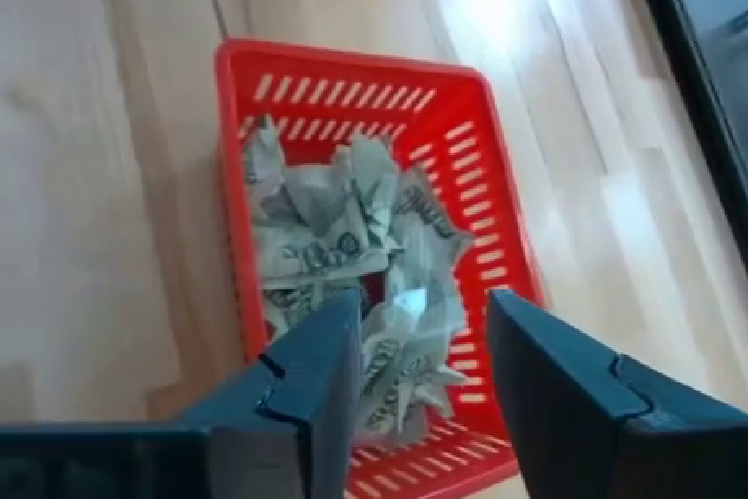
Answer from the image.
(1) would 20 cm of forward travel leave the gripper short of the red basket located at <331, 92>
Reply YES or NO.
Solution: NO
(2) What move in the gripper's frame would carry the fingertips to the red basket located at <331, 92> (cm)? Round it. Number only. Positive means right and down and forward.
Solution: (-3, -3, 11)
